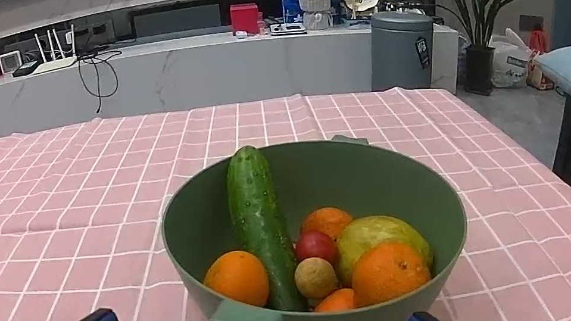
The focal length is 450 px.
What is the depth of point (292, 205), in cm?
37.2
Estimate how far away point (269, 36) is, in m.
1.70
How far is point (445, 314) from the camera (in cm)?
28.9
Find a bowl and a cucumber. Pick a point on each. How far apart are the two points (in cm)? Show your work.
Bowl: pixel (446, 218), depth ≈ 28.0 cm
Cucumber: pixel (260, 224), depth ≈ 29.6 cm
Difference in the image plane ≈ 12.4 cm
Depth difference = 29.6 − 28.0 = 1.6 cm
Straight-line distance = √(difference in the image plane² + depth difference²) = √(12.4² + 1.6²) = 12.5 cm
